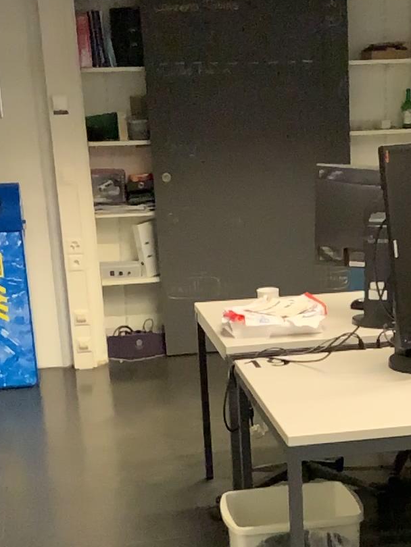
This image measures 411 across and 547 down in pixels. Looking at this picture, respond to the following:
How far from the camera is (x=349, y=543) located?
2.96 m

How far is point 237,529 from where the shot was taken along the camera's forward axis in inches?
120

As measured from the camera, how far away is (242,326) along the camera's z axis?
138 inches

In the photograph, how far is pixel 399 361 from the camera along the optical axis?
3.04 m

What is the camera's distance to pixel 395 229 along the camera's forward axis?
2922 millimetres
